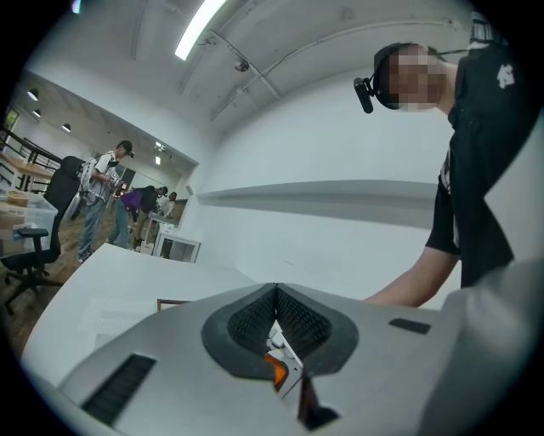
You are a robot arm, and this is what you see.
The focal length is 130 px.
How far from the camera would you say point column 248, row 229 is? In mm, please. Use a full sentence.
The distance from the camera to point column 248, row 229 is 1194 mm.
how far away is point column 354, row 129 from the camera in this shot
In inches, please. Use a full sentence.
The estimated depth of point column 354, row 129 from the camera is 25.5 in.
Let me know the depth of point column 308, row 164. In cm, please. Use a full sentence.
Looking through the camera, point column 308, row 164 is about 78.6 cm away.
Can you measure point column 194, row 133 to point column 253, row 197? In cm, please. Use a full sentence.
Measured in 3D, the distance from point column 194, row 133 to point column 253, row 197 is 233.5 cm.
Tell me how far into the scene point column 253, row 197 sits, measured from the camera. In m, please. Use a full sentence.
The depth of point column 253, row 197 is 1.303 m.
